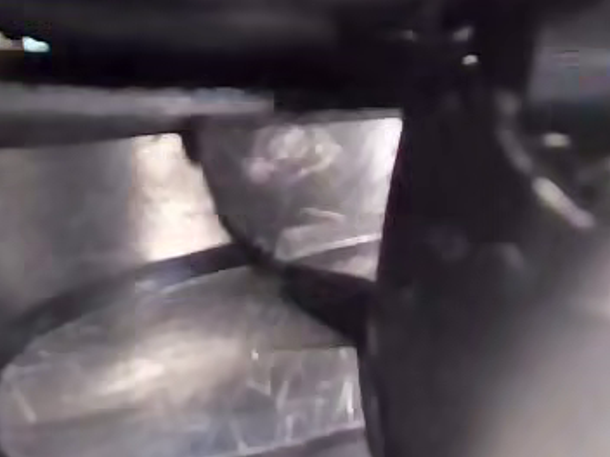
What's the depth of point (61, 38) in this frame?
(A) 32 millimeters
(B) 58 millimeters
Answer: B
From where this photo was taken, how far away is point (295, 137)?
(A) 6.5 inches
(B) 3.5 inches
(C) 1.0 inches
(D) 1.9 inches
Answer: B
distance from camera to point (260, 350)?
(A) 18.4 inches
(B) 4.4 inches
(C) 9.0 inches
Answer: B
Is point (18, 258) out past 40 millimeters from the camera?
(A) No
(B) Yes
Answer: B
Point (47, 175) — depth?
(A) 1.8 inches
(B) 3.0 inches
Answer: B
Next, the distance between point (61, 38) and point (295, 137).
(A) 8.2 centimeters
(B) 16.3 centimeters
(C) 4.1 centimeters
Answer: C
